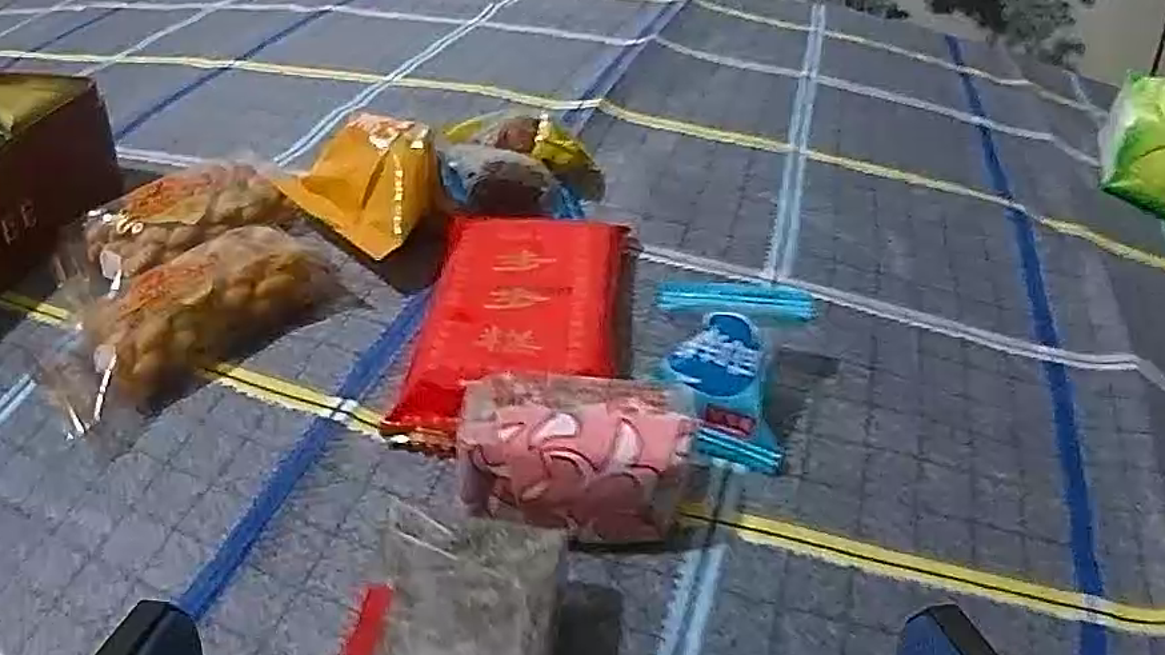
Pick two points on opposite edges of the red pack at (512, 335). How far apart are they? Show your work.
True span ≈ 5.3 cm
Opposite edges: (423, 328), (613, 343)
Apparent span = √((613 − 423)² + (343 − 328)²) = 191 px
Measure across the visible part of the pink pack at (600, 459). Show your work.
True span ≈ 5.0 cm
Opposite edges: (455, 438), (687, 472)
Apparent span = √((687 − 455)² + (472 − 438)²) = 234 px
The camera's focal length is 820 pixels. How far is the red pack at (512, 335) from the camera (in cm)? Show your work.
Depth = focal length × true span ÷ apparent span = 820 × 5.3 ÷ 191 = 22.8 cm
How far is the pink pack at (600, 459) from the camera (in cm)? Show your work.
Depth = focal length × true span ÷ apparent span = 820 × 5.0 ÷ 234 = 17.5 cm
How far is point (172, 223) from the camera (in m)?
0.26
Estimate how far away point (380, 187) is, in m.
0.26
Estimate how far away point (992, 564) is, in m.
0.18
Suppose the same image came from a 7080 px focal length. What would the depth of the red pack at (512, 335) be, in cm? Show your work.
Depth = focal length × true span ÷ apparent span = 7080 × 5.3 ÷ 191 = 196.5 cm
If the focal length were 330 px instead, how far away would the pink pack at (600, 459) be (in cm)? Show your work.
Depth = focal length × true span ÷ apparent span = 330 × 5.0 ÷ 234 = 7.1 cm
